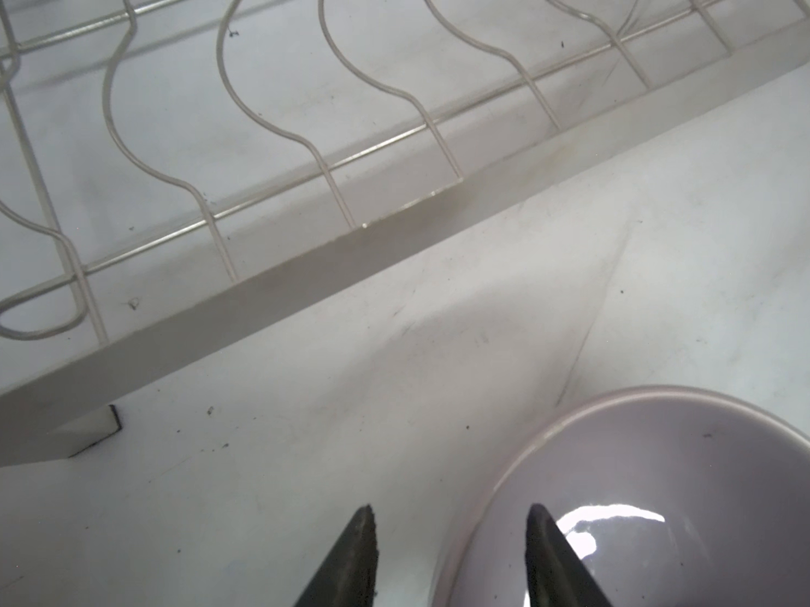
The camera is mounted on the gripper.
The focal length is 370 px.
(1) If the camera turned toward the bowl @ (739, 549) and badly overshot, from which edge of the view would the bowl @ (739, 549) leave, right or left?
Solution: left
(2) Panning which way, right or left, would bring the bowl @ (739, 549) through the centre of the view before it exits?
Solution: right
